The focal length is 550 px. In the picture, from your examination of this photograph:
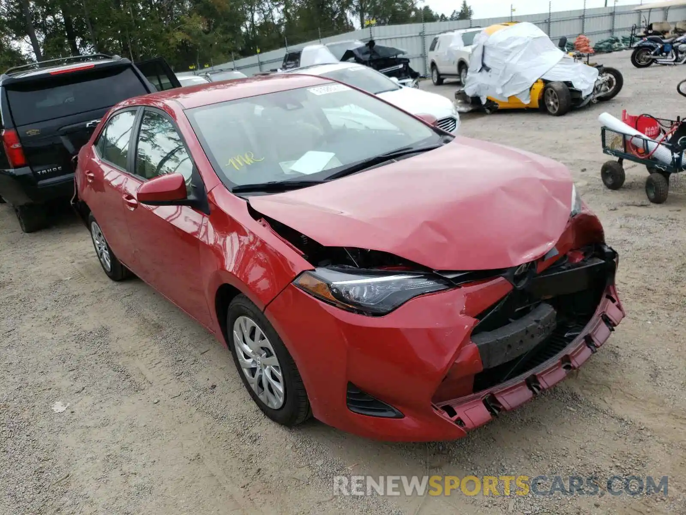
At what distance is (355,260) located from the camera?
2465 mm

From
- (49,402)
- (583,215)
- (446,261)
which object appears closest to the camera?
(446,261)

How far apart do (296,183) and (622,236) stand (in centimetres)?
316

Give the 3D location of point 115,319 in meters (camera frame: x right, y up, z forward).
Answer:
(-1.85, -0.50, 4.47)

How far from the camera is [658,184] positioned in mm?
5223

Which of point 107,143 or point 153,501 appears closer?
point 153,501

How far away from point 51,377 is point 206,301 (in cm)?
145

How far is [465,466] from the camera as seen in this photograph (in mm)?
2490

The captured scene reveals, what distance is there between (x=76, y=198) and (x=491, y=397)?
466 cm

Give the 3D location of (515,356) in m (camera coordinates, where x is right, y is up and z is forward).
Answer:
(0.73, -0.42, 2.33)

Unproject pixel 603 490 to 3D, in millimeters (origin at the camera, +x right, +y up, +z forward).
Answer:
(1065, -953, 2250)

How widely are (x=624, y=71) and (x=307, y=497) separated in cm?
1772

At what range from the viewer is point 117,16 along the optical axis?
22797mm

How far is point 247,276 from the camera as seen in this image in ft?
8.50

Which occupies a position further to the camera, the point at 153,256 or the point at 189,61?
the point at 189,61

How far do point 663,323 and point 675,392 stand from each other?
2.33 ft

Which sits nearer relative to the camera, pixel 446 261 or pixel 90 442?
pixel 446 261

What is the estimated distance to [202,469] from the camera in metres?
2.70

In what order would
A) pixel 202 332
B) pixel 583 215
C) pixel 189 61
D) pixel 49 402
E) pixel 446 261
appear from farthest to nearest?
pixel 189 61
pixel 202 332
pixel 49 402
pixel 583 215
pixel 446 261

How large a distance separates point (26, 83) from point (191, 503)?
229 inches

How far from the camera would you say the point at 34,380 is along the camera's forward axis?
371 centimetres

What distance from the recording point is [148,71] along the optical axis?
9070 mm

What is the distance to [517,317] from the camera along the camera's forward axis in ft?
7.98
